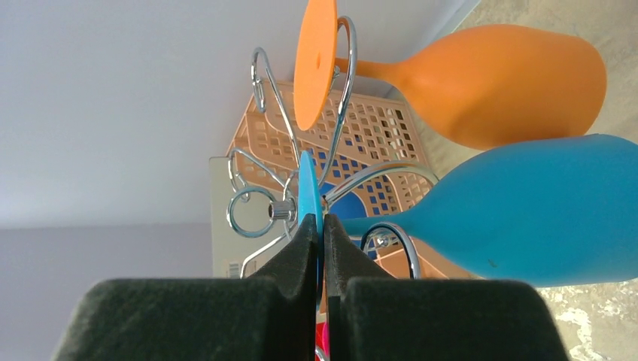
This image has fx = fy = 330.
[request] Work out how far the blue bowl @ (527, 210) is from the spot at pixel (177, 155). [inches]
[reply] That's roughly 25.3 inches.
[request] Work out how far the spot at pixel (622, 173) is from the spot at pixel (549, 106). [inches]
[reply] That's roughly 2.3 inches.
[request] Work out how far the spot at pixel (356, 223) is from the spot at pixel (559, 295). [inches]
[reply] That's roughly 13.8 inches.
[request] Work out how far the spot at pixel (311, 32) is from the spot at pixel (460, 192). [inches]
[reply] That's roughly 4.5 inches.
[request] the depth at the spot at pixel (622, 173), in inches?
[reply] 5.8 inches, roughly.
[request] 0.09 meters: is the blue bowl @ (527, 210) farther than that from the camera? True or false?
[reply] true
